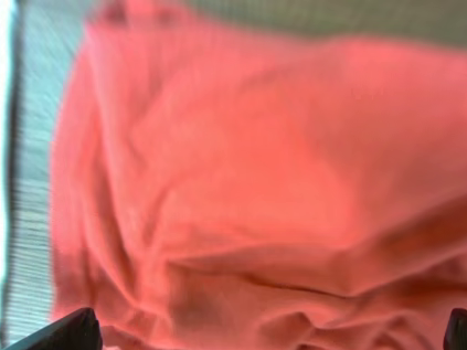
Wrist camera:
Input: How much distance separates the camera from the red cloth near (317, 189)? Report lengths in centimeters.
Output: 16.2 centimeters
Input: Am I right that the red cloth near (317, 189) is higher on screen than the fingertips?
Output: yes
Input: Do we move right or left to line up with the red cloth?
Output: right
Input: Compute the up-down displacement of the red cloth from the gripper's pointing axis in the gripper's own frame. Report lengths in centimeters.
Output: up: 0.5 centimeters
